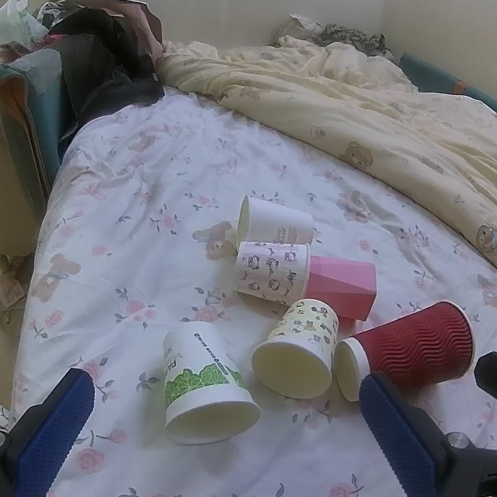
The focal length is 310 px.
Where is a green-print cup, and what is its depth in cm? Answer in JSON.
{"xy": [201, 384], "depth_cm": 20.3}
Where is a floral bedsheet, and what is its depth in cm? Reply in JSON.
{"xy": [143, 181], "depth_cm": 45.3}
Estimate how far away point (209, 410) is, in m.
0.221
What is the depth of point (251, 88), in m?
0.640
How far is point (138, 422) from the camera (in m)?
0.232
